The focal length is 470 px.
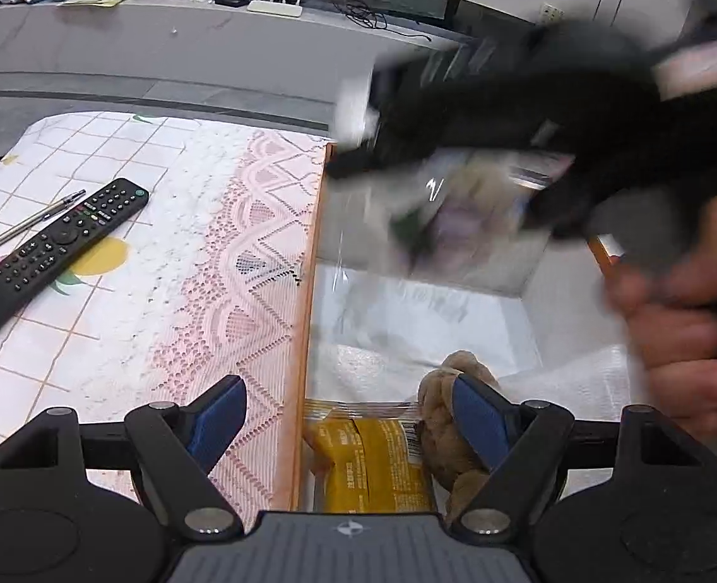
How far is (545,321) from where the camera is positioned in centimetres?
37.6

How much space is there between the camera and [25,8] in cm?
120.0

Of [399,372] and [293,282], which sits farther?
[293,282]

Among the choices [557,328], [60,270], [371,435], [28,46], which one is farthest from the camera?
[28,46]

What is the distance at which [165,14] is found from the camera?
1325mm

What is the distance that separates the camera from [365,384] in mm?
311

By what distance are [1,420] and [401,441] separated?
242mm

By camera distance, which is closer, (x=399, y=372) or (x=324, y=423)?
(x=324, y=423)

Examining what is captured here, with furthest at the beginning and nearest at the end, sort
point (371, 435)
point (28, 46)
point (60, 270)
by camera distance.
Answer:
point (28, 46)
point (60, 270)
point (371, 435)

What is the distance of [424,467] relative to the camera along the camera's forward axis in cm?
24.9

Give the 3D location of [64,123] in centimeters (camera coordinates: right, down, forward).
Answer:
(-35.7, -20.1, 46.4)

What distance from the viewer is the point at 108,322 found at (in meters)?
0.296

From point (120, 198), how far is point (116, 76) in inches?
58.37

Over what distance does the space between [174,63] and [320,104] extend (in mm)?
562

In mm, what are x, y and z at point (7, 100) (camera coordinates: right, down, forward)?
(-1251, -671, 1227)

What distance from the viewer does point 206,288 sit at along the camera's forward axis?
0.342m

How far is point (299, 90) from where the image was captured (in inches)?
61.85

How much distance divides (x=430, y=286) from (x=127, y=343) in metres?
0.246

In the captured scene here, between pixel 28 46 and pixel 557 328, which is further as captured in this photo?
pixel 28 46

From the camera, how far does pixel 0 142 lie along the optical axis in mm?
1055

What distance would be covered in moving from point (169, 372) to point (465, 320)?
0.234 meters

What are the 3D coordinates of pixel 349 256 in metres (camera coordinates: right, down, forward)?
(-0.007, -0.029, 0.382)

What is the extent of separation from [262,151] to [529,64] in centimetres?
44.1
